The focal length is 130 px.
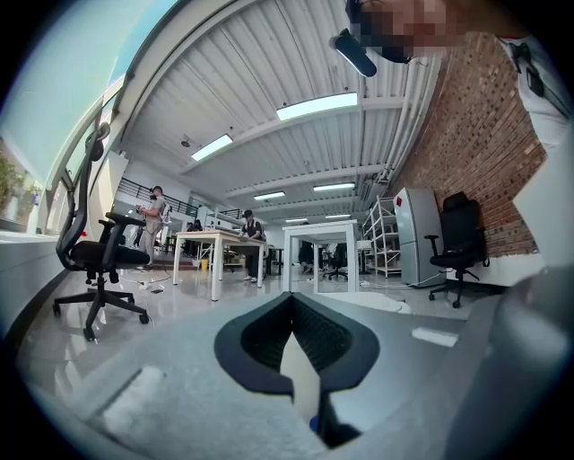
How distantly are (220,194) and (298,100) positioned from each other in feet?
13.466

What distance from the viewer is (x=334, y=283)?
7.714 feet

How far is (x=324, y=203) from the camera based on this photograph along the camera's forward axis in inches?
190.20

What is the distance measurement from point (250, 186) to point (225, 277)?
303.5 centimetres

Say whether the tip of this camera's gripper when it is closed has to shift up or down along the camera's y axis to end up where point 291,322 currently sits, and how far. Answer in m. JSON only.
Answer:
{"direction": "down", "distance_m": 0.020}

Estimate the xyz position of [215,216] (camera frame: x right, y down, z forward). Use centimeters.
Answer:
(-235.1, -32.6, 400.5)

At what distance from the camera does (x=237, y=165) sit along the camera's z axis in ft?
10.954

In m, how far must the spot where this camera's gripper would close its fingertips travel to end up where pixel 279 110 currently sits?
2.266

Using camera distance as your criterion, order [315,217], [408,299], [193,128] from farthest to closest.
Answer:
[315,217] → [193,128] → [408,299]

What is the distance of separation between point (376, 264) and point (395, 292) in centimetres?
221.5

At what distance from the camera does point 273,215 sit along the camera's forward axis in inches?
209.24

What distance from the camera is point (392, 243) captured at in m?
3.349

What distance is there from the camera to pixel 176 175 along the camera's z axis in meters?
3.318

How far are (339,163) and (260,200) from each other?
3.071 m

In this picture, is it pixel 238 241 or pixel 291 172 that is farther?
pixel 291 172

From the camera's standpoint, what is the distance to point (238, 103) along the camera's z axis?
1.693 metres

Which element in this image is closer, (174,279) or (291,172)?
(174,279)

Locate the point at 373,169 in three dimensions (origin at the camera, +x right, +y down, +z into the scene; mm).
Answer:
(2144, -1462, 3032)

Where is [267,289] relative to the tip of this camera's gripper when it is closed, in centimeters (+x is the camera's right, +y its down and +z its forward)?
(-33.1, 87.2, 175.8)

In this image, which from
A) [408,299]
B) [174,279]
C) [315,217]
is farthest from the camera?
[315,217]

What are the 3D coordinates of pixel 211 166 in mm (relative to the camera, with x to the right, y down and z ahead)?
(-2175, -1652, 3293)

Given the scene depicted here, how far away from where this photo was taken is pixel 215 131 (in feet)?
7.210

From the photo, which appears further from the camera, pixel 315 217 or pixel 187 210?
pixel 315 217

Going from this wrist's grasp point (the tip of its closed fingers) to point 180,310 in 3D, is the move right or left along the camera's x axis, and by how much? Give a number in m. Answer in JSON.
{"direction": "left", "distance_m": 0.887}

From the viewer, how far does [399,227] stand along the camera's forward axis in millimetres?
1928

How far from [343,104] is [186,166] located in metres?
3.877

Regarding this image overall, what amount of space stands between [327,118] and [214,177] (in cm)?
353.2
